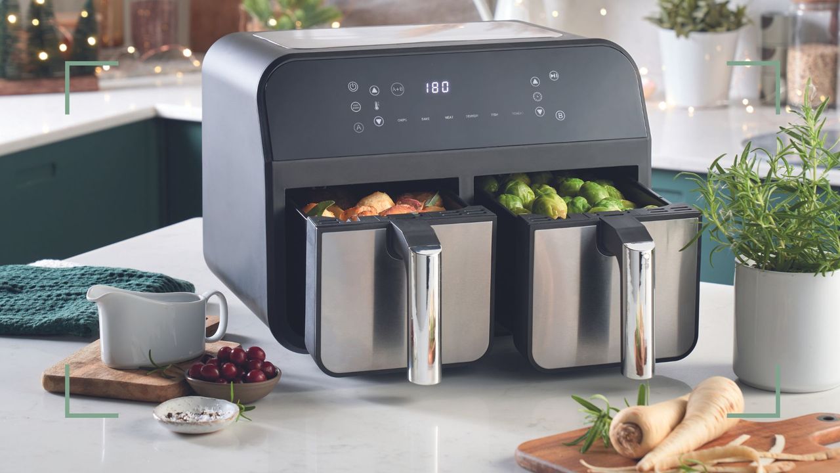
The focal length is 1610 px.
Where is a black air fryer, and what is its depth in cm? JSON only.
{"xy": [444, 150], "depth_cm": 152.7}
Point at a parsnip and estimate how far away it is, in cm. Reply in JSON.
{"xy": [698, 422], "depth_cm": 130.2}
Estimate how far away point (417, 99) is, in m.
1.524
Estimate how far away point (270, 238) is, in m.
1.484
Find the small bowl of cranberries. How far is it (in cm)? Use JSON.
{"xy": [233, 372], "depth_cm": 140.8}
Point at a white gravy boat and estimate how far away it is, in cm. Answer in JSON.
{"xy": [153, 325], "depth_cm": 145.0}
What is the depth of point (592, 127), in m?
1.572
